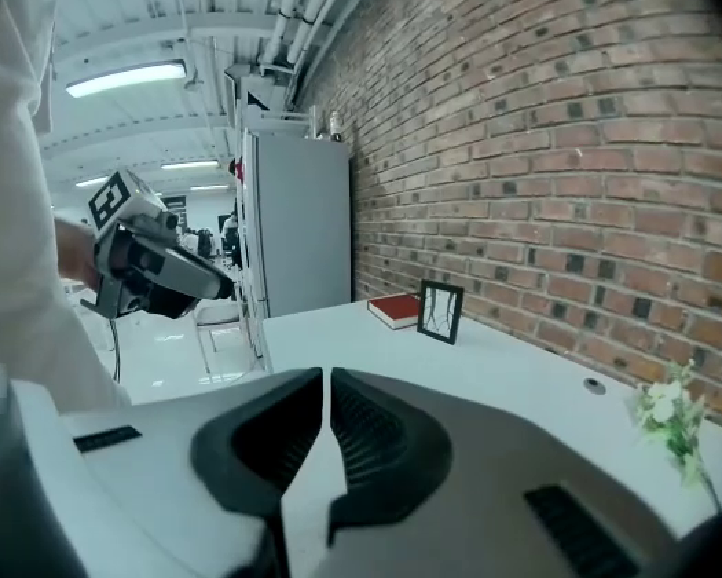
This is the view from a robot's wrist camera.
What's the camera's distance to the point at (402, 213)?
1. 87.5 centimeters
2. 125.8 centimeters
1. 87.5 centimeters
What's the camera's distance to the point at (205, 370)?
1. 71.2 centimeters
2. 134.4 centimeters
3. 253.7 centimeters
2. 134.4 centimeters
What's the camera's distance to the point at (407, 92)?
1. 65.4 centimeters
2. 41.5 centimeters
1. 65.4 centimeters
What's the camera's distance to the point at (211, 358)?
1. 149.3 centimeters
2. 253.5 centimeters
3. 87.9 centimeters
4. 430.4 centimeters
1. 149.3 centimeters
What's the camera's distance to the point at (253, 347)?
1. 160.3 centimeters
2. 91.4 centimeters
1. 160.3 centimeters
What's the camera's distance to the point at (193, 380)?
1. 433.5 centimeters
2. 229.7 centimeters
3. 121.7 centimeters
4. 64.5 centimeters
3. 121.7 centimeters
